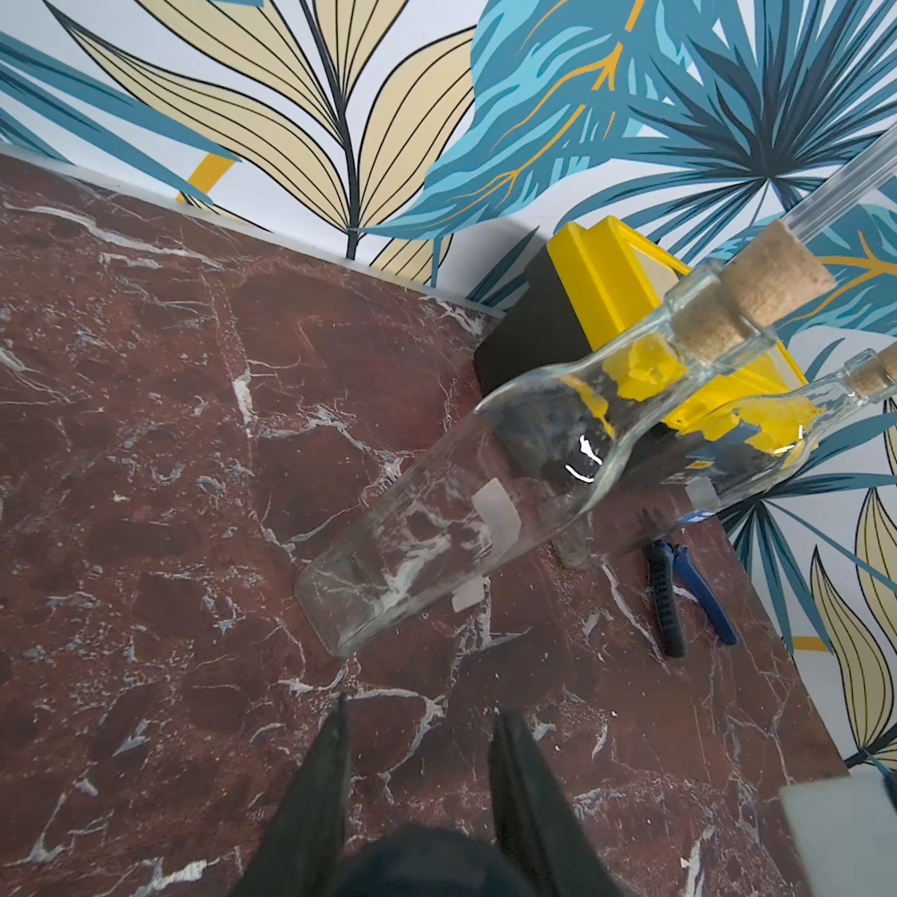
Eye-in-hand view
[request] What's the grasp width for the cork stopper located at column 774, row 278 in centimetres? A rough figure will do. Tell me briefly.
[reply] Approximately 2 cm.
[request] nearer the camera? the bottle located at column 529, row 459 or the cork stopper located at column 774, row 278
Tell me briefly.
[reply] Looks like the cork stopper.
